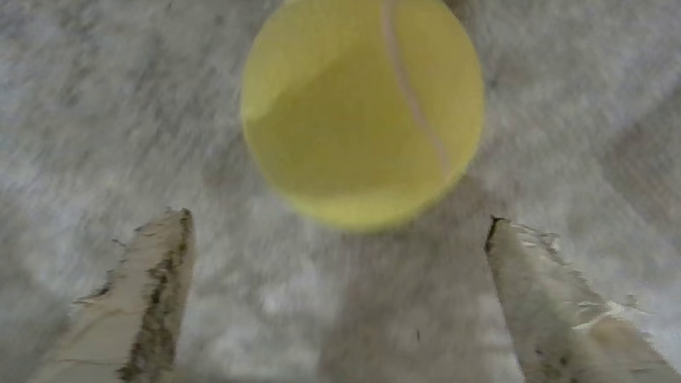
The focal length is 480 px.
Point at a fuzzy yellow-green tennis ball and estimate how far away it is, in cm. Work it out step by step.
Pixel: (397, 123)
Opposite edges: (241, 110), (483, 110)
Size in the image = 483 - 241 = 242 px
Actual size ≈ 6.4 cm
Distance from the camera = focal length × actual size / size in the image = 480 × 6.4 / 242 = 12.7 cm
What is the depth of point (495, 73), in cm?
15.9
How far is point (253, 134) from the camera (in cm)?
13.8
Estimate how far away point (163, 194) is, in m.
0.223
